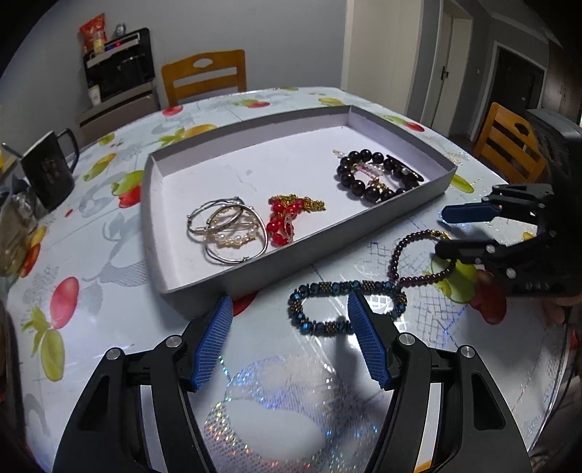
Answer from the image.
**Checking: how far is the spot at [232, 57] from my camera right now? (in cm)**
About 79.6 cm

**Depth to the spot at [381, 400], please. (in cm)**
About 9.3 cm

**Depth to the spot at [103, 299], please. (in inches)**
About 5.0 in

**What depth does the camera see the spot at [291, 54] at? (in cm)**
About 106.4 cm

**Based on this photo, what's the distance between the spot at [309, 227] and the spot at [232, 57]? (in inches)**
About 44.2 in

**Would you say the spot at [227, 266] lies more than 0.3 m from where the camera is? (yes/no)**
No

